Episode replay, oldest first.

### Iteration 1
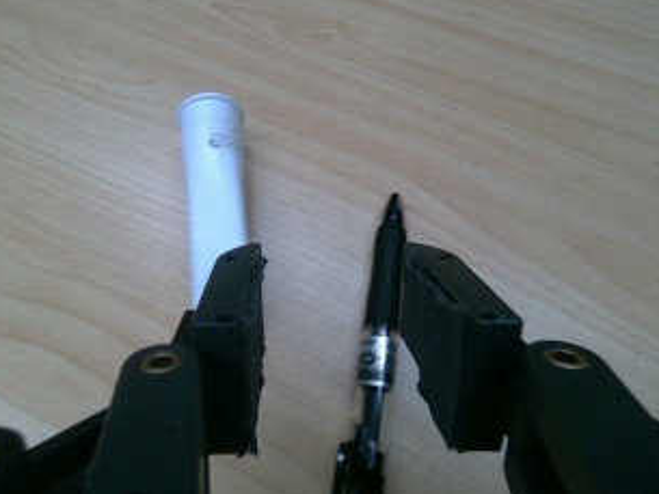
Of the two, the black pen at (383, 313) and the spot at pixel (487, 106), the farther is the spot at pixel (487, 106).

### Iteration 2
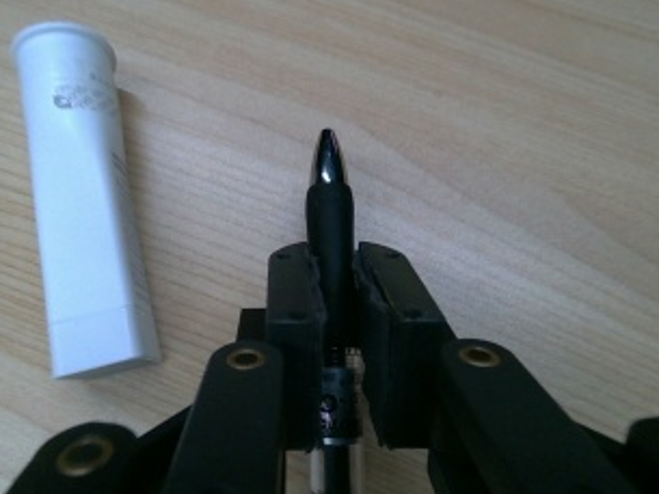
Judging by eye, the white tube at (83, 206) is 104mm from the camera.
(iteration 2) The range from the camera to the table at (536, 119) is 146mm.
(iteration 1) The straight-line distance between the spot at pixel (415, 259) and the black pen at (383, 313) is 66mm.

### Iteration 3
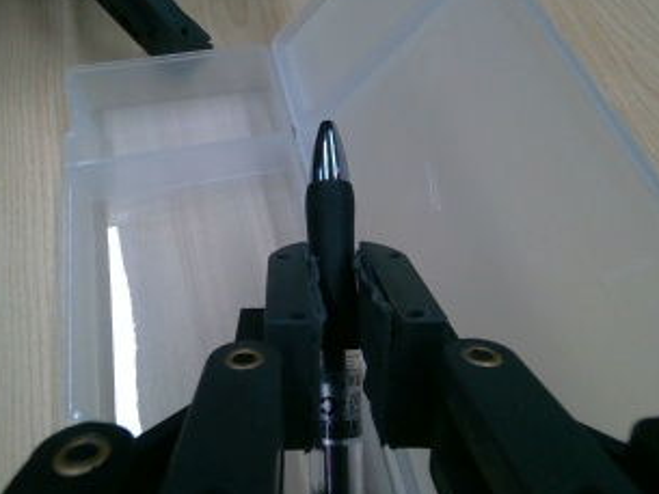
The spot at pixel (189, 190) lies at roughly 156mm from the camera.

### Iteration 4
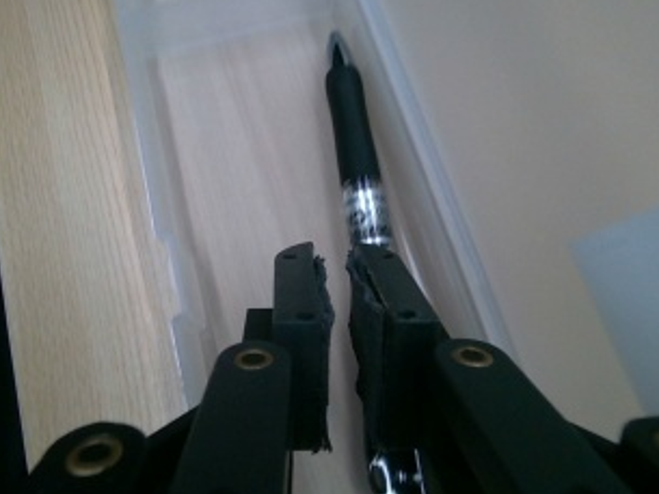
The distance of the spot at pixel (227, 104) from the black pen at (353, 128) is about 53mm.

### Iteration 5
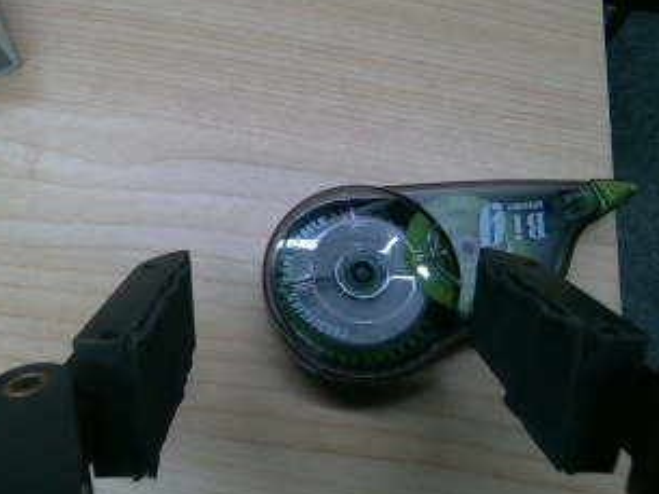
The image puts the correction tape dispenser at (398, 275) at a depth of 109mm.
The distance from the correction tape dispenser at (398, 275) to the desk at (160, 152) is 82mm.

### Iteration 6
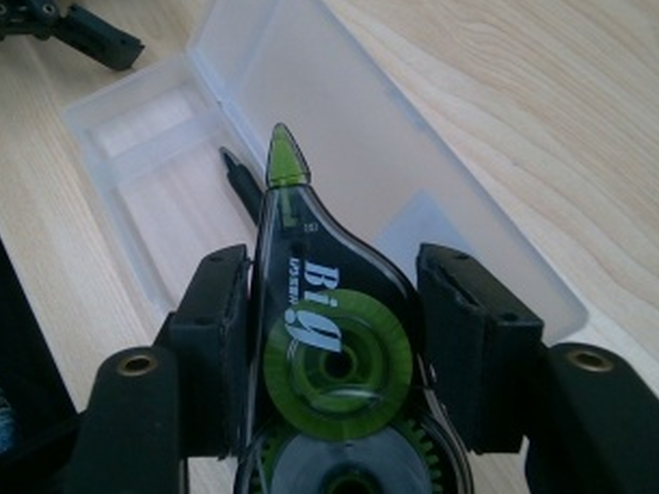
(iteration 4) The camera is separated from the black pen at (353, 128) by 118mm.
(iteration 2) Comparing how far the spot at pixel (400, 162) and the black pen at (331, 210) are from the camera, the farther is the spot at pixel (400, 162).
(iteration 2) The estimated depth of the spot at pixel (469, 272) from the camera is 128mm.
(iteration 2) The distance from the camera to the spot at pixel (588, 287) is 130mm.
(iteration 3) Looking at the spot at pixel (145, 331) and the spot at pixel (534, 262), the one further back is the spot at pixel (534, 262).
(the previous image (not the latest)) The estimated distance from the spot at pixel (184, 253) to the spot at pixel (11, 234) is 72mm.
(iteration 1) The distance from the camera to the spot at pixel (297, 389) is 148mm.
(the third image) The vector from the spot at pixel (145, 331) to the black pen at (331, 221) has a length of 71mm.
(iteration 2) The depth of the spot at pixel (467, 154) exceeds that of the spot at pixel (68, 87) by 29mm.
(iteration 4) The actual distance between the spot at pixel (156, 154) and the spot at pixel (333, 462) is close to 103mm.
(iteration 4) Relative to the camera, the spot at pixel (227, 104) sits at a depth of 150mm.
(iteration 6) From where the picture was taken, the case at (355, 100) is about 251mm away.
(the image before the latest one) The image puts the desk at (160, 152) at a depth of 139mm.
